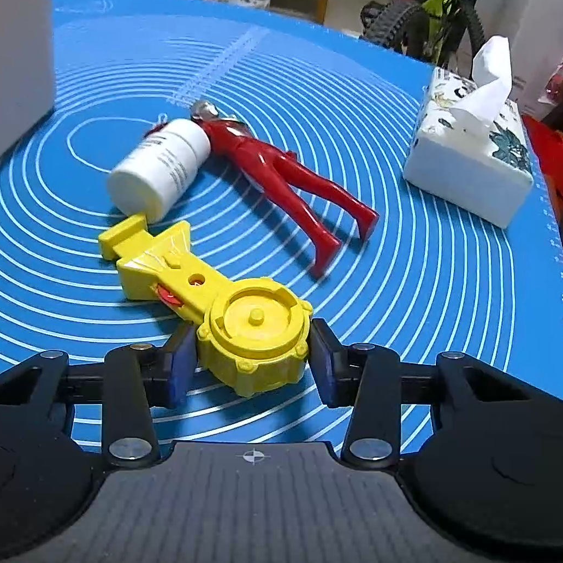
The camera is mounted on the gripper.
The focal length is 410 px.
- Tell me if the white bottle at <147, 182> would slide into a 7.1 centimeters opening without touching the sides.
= yes
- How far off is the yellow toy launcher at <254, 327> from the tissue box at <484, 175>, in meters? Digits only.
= 0.209
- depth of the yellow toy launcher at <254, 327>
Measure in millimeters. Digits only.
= 134
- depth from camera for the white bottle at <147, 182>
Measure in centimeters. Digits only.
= 20.3
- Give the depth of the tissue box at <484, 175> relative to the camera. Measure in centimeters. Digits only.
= 24.8
